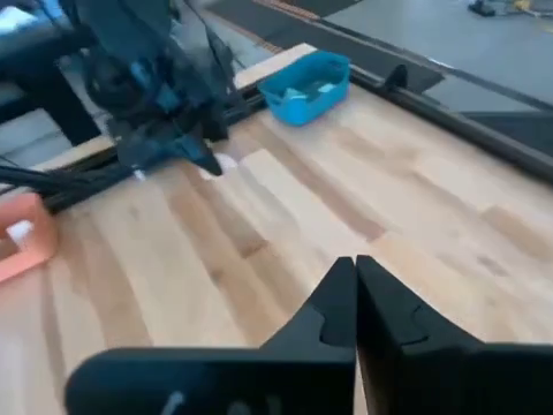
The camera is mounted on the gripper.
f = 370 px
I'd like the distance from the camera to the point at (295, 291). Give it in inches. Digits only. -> 16.9
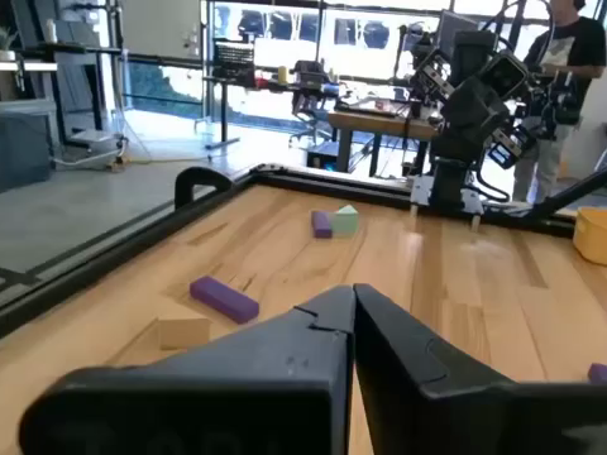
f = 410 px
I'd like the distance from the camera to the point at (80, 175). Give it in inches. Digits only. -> 145.8
